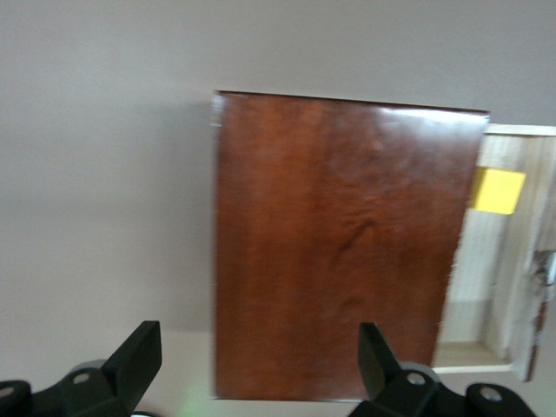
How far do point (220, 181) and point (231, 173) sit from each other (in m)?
0.013

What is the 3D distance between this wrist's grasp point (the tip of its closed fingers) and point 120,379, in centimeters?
6.7

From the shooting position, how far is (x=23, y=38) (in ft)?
1.553

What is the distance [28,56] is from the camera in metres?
0.479

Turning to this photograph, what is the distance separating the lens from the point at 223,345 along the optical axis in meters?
0.375

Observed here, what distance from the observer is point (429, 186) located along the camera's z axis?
1.098 ft

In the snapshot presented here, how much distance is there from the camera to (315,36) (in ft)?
1.592

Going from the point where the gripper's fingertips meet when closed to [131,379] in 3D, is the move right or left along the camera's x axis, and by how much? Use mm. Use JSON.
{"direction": "left", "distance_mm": 44}

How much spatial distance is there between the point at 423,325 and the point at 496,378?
0.440m

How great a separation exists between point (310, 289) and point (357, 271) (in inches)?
2.10

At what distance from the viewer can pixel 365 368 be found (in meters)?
0.140

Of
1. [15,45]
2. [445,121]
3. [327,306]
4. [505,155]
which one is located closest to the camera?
[445,121]

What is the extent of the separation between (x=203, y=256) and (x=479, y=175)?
0.422 metres

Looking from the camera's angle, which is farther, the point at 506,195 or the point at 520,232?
the point at 520,232

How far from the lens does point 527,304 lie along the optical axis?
0.422 meters

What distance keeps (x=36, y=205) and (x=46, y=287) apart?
14.6 cm

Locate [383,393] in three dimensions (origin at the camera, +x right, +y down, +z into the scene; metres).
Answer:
(0.030, 0.053, 0.098)

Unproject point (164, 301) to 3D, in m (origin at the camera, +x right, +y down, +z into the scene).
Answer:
(-0.205, 0.158, 0.592)

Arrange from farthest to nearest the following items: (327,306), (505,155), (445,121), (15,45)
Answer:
(15,45), (505,155), (327,306), (445,121)

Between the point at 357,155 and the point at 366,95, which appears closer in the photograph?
the point at 357,155

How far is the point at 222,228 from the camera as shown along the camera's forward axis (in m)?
0.338

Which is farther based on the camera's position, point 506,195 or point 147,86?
point 147,86

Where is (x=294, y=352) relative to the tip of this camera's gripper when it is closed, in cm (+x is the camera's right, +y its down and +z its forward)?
(2.5, 9.7, 21.7)

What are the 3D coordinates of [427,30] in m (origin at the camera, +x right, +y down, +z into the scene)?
(0.215, -0.266, 0.488)

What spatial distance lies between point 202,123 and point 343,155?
0.274 metres

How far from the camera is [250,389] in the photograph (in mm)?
393

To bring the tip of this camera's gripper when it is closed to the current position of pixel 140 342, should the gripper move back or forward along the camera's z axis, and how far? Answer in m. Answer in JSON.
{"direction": "back", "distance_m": 0.037}
